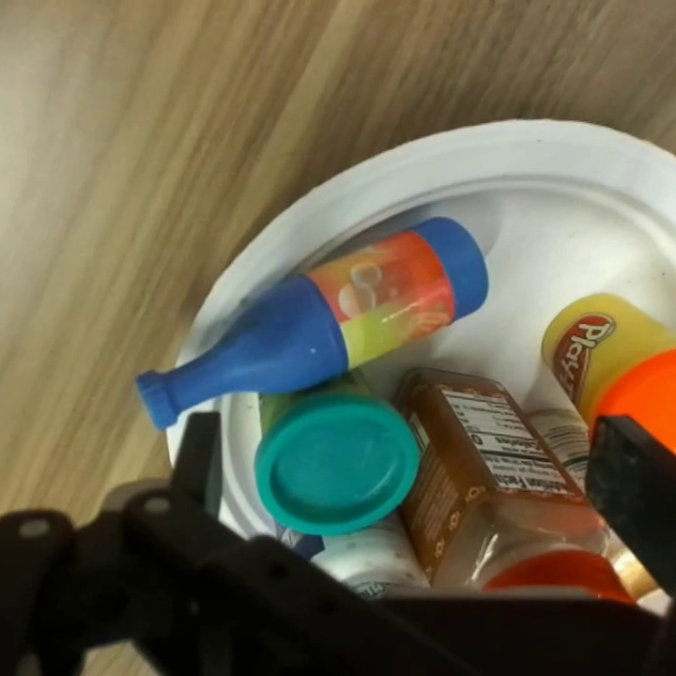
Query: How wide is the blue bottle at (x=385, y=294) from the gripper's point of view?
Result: 3.2 cm
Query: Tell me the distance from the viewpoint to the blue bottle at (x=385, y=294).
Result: 20.2 cm
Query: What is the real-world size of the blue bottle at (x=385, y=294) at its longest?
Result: 10.9 cm
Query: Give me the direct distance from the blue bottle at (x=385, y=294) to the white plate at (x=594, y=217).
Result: 8.4 cm
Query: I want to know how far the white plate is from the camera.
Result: 22.9 cm
